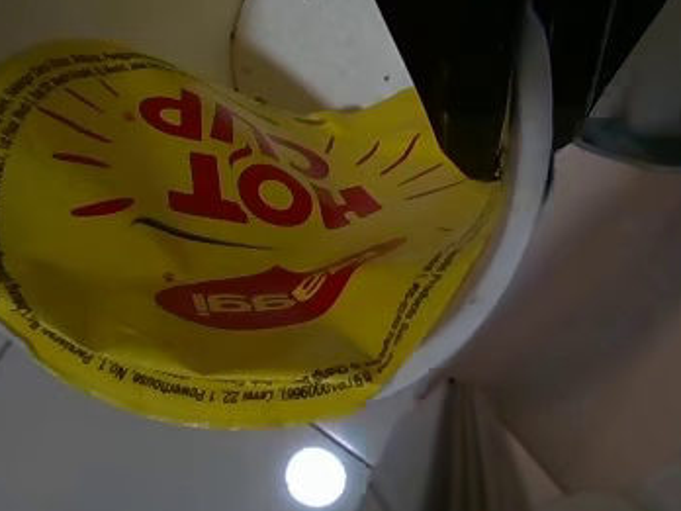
Determine whether point (364, 218) is positioned farther from the camera than point (45, 306). (yes/no)
=> yes
Along the viewing direction, how far away is point (425, 333) (mm)? Just the number.
=> 95
Point (425, 333) and point (231, 369): distance (mm)? Just the number.
=> 24
Guess how far point (126, 284) is from the lens. Use mm. Just the number.
=> 109
Which of point (218, 157) and point (165, 257) is at the greater distance from the camera?
=> point (218, 157)
